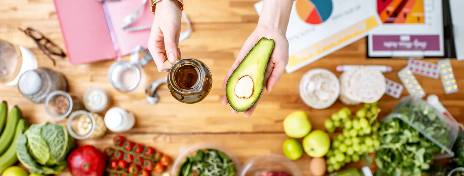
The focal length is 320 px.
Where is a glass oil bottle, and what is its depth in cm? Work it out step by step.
Location: (189, 81)
Opposite edges: (183, 58), (195, 102)
Span in the image = sqrt((195 - 183)**2 + (102 - 58)**2) = 46 px
Physical span ~ 7.5 cm
Distance from the camera = focal length * physical span / span in the image = 320 * 7.5 / 46 = 52.2 cm
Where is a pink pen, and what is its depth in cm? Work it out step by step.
Location: (374, 67)
Opposite edges: (336, 68), (392, 69)
Span in the image = sqrt((392 - 336)**2 + (69 - 68)**2) = 56 px
Physical span ~ 13.7 cm
Distance from the camera = focal length * physical span / span in the image = 320 * 13.7 / 56 = 78.3 cm
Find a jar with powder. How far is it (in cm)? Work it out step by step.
Location: (40, 83)
Opposite edges: (17, 87), (65, 80)
Span in the image = sqrt((65 - 17)**2 + (87 - 80)**2) = 49 px
Physical span ~ 10.9 cm
Distance from the camera = focal length * physical span / span in the image = 320 * 10.9 / 49 = 71.2 cm
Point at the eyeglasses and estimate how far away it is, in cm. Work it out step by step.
Location: (44, 44)
Opposite edges: (18, 27), (62, 58)
Span in the image = sqrt((62 - 18)**2 + (58 - 27)**2) = 54 px
Physical span ~ 13.3 cm
Distance from the camera = focal length * physical span / span in the image = 320 * 13.3 / 54 = 78.8 cm
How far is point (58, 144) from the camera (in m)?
0.715
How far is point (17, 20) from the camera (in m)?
0.795
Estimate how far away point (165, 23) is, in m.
0.589
